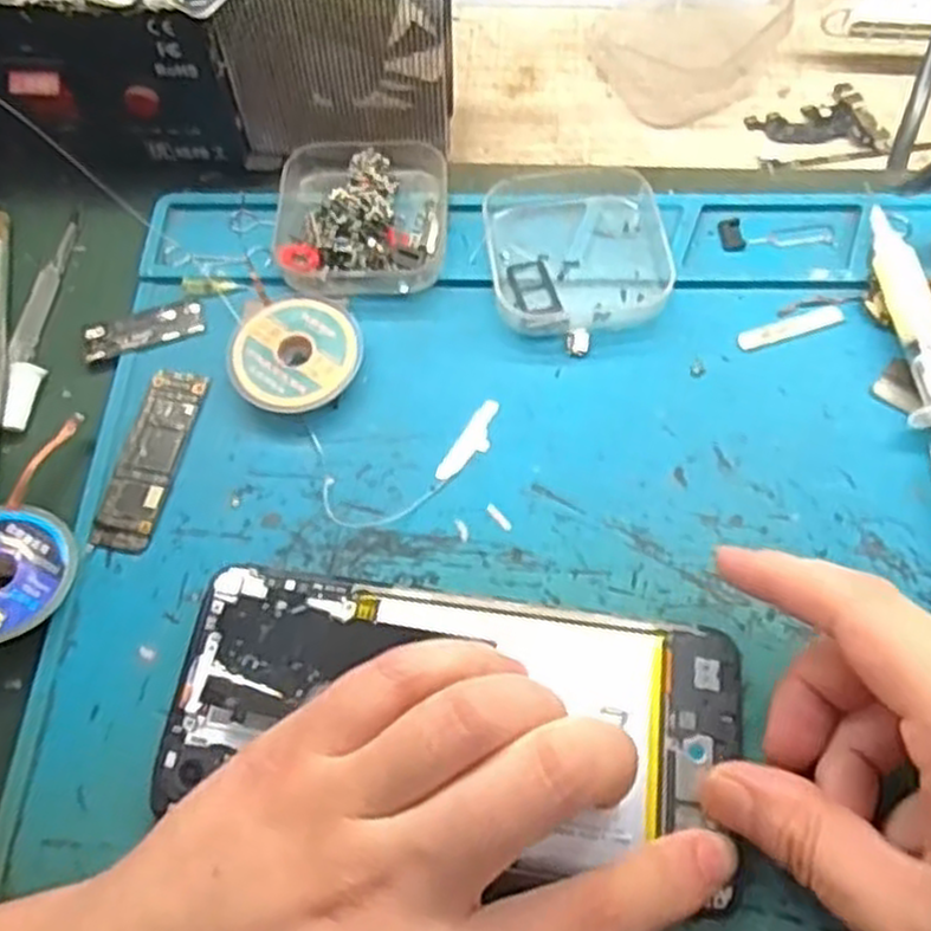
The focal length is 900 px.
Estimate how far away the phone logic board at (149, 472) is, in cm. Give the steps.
Opposite edges: (183, 372), (112, 551)
Physical span ≈ 6.4 cm
Span in the image = √((183 - 112)² + (551 - 372)²) = 193 px
Depth = focal length × physical span / span in the image = 900 × 6.4 / 193 = 29.8 cm
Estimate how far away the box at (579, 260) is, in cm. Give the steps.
Opposite edges: (488, 262), (674, 262)
Physical span ≈ 6.8 cm
Span in the image = 674 - 488 = 186 px
Depth = focal length × physical span / span in the image = 900 × 6.8 / 186 = 32.9 cm
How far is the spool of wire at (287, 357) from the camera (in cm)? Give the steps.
Opposite edges: (228, 357), (363, 357)
Physical span ≈ 4.7 cm
Span in the image = 363 - 228 = 135 px
Depth = focal length × physical span / span in the image = 900 × 4.7 / 135 = 31.3 cm
